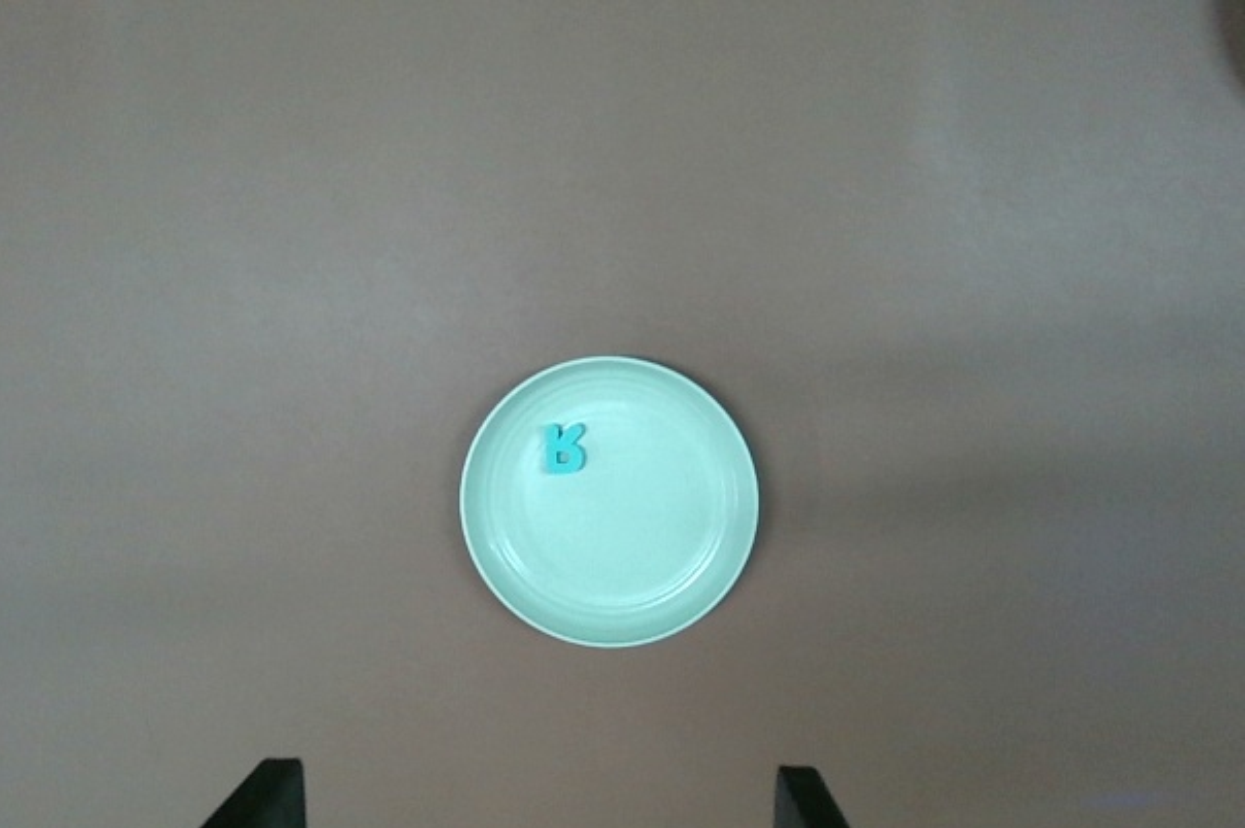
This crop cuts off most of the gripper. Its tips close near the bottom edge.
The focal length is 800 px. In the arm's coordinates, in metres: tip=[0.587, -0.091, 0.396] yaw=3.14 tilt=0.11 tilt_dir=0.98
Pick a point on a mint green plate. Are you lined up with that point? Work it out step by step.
Mint green plate: pixel (611, 526)
Spot straight below the gripper: (611, 491)
Error right in the picture ≈ -0.001 m
Error up in the picture ≈ -0.025 m
Picture right, in the arm's axes = (cos(yaw), sin(yaw)) = (cos(3.14), sin(3.14)) = (-1.000, 0.002)
Picture up, in the arm's axes = (-sin(yaw), cos(yaw)) = (-0.002, -1.000)
Move = error right * picture right + error up * picture up = -0.001 * (-1.000, 0.002) + (-0.025) * (-0.002, -1.000) = (0.001, 0.025) m
Goal = tip + move = (0.587, -0.091) + (0.001, 0.025) = (0.588, -0.066) m
Length of the move = sqrt(0.001^2 + 0.025^2) = 0.025 m
Lined up (within 0.02 m)? 0.025 >= 0.02, so no
